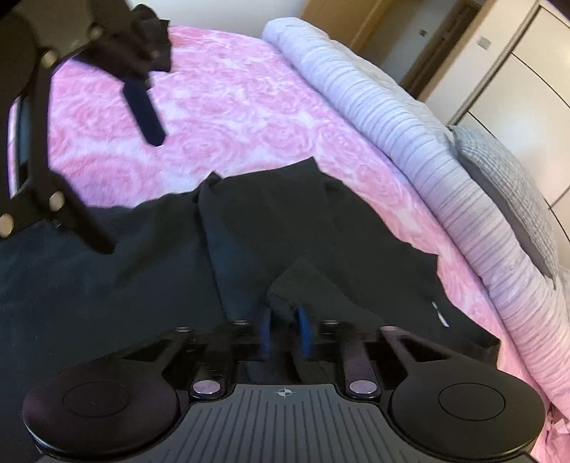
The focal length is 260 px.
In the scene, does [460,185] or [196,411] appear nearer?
[196,411]

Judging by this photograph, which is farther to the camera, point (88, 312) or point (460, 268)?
point (460, 268)

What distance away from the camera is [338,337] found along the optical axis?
0.277 feet

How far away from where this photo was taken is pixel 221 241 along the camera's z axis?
0.17 metres

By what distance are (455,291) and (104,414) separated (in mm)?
367

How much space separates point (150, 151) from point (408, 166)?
398mm

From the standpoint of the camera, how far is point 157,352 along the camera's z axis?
0.07 m

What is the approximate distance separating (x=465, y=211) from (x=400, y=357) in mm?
395

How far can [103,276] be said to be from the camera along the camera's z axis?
0.13 metres

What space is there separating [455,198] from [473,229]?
59 mm

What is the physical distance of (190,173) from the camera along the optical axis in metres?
0.23

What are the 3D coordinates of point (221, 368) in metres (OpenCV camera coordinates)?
(-0.016, 0.033, 0.064)

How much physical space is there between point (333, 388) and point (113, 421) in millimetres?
51

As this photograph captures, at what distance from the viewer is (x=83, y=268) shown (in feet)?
0.42

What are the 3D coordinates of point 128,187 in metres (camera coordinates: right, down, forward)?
(-0.128, -0.049, 0.193)

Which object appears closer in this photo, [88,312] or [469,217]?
[88,312]

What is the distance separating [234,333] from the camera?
0.286 feet

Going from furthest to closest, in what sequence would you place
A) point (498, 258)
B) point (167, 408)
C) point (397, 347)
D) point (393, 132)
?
point (393, 132) → point (498, 258) → point (397, 347) → point (167, 408)

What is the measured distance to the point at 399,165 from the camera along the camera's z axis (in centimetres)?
41.9

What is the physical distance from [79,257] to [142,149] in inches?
5.41

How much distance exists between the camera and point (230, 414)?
0.05 metres

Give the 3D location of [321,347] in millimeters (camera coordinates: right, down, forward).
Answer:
(15, 36, 87)

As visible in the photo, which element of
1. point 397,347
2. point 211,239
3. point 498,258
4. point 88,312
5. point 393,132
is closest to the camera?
point 397,347
